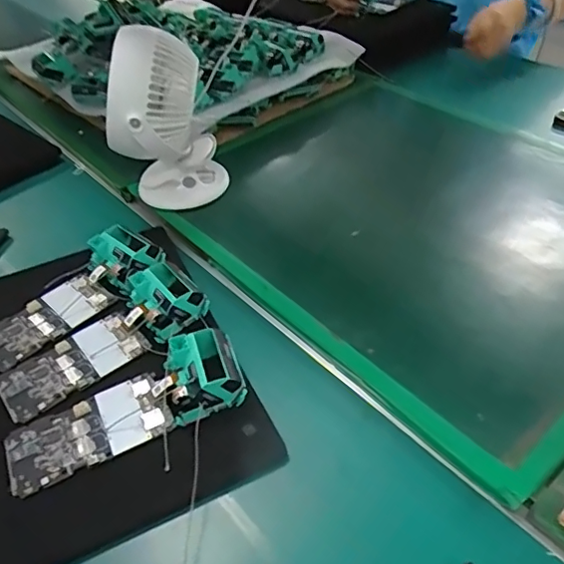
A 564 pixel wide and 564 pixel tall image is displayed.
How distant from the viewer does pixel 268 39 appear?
83.7 centimetres

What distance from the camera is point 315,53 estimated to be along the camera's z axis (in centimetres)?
84.7

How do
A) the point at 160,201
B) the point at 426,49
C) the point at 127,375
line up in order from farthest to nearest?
the point at 426,49, the point at 160,201, the point at 127,375

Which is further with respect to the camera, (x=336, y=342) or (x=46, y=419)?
(x=336, y=342)

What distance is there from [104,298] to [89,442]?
0.166m

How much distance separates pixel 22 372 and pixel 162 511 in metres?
0.197

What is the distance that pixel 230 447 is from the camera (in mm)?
447

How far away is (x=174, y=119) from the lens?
0.606 metres

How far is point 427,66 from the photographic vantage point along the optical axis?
1065 millimetres

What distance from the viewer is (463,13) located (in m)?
1.038

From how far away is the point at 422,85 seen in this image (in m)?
1.079

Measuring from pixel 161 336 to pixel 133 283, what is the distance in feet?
0.209

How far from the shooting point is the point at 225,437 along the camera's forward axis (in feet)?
1.488

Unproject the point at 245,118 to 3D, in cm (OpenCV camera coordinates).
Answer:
(-5.0, -22.3, 75.8)

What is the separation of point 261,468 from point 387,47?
83.6cm

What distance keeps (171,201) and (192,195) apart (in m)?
0.026

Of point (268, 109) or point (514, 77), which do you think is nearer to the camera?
point (268, 109)

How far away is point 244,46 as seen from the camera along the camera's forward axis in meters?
0.778

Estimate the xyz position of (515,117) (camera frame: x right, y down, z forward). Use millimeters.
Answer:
(481, -339, 1146)

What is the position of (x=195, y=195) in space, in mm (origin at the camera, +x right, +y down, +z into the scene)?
(-106, -106, 683)

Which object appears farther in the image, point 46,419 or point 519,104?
point 519,104

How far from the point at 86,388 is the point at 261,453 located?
0.169 m

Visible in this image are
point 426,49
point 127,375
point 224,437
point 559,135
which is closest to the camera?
point 224,437
